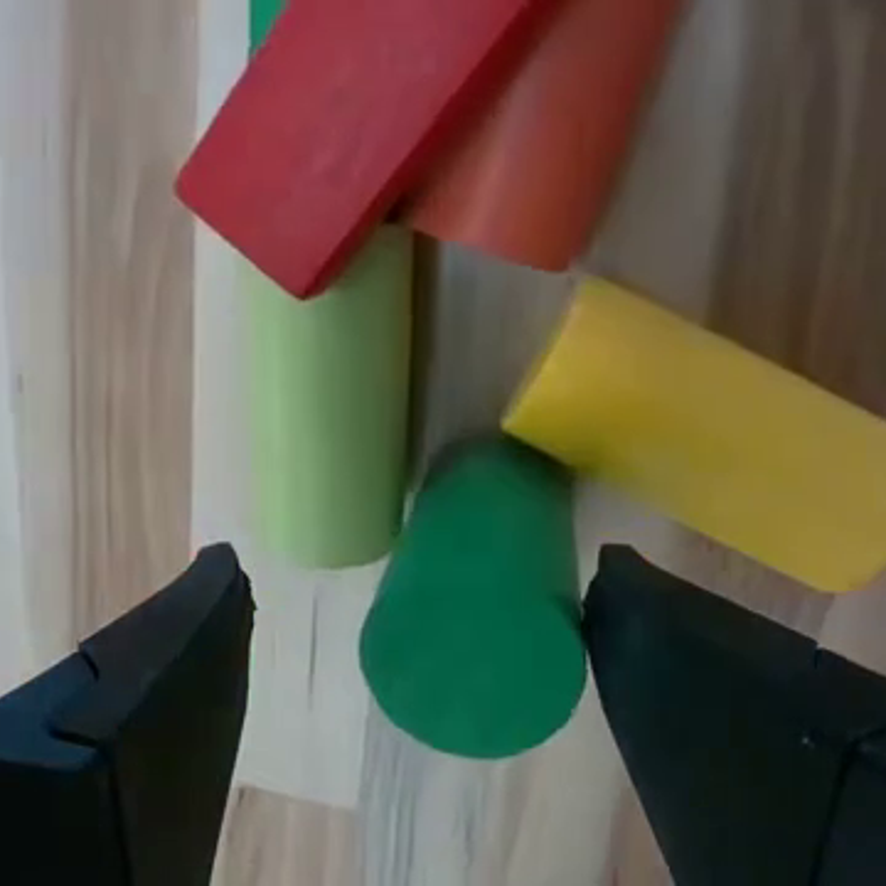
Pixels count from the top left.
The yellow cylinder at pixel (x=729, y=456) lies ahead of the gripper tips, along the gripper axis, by 16 mm.
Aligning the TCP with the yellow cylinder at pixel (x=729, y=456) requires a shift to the right.
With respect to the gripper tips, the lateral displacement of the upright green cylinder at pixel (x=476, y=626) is 7 mm right.
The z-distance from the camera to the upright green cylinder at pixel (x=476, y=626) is 102 mm.
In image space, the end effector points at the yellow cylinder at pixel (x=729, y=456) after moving up.
